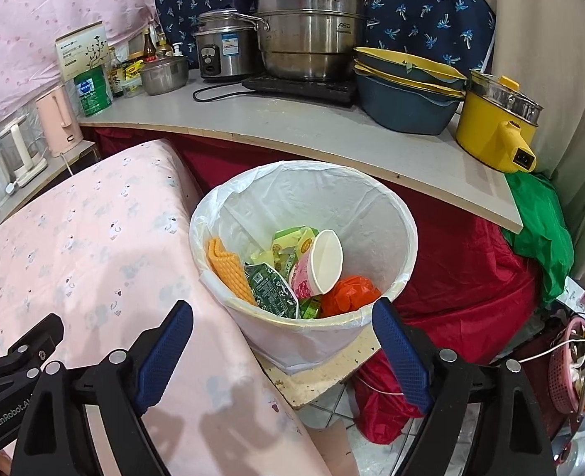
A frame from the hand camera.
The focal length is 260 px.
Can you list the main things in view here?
There is a lined bin with wrappers and a paper cup, a black gripper, metal pots, stacked basins, a yellow pot, a pink kettle and a patterned tablecloth.
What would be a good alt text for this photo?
A robot gripper reaches toward a white-lined bin holding a few pieces of trash, with cookware on a counter behind it.
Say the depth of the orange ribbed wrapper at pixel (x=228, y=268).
25.0cm
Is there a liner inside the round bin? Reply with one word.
Yes
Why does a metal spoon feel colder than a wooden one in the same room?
Metal conducts heat away from your hand faster than wood does, so it feels colder even at the same temperature.
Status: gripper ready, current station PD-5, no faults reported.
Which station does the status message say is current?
Station PD-5
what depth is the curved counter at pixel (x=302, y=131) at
41.1cm
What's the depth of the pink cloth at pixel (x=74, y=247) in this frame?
27.4cm
